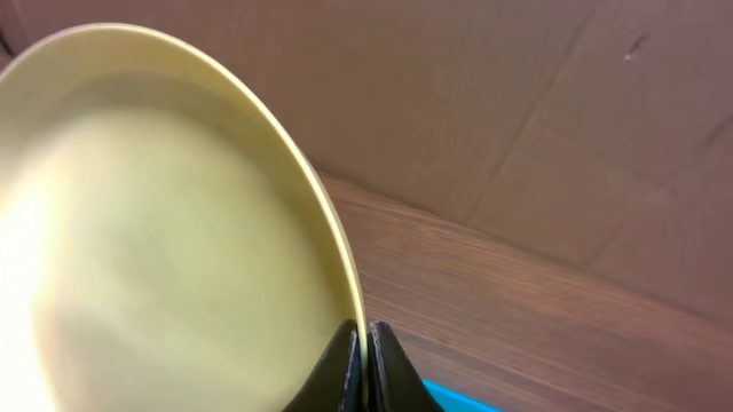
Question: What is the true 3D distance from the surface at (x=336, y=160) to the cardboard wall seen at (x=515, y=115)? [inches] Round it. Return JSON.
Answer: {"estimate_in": 8}

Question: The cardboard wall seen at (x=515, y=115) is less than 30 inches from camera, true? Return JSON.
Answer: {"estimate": true}

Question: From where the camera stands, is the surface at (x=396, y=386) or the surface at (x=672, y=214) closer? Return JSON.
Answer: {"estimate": "surface at (x=396, y=386)"}

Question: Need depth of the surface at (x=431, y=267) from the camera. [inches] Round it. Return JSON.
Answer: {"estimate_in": 15}

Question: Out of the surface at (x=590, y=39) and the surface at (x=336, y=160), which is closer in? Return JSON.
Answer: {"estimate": "surface at (x=590, y=39)"}

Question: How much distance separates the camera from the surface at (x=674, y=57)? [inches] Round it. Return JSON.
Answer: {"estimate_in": 11}

